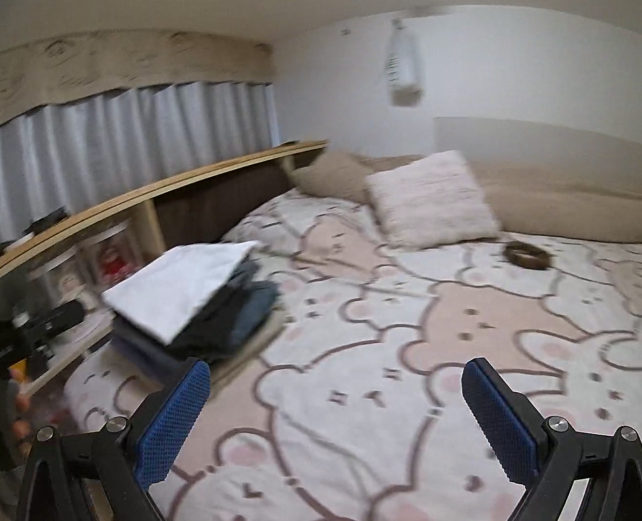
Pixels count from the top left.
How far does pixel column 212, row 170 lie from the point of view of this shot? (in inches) Close to 35.0 inches.
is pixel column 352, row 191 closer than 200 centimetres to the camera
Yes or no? Yes
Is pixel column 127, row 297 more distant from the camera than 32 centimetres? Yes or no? Yes
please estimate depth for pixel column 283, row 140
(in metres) I'd estimate 1.612 metres.
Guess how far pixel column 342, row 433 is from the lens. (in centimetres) I'd estimate 35.8 centimetres.
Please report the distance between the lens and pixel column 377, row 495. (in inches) 10.2 inches from the camera.
